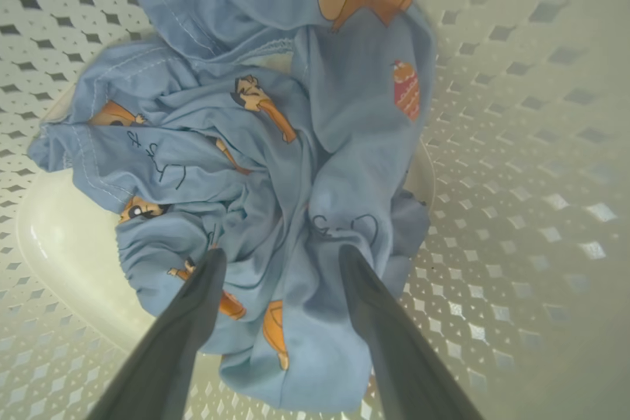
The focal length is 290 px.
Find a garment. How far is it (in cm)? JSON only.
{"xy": [266, 150], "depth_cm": 13.3}
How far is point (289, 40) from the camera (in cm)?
12.9
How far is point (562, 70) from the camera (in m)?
0.080
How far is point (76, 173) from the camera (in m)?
0.154
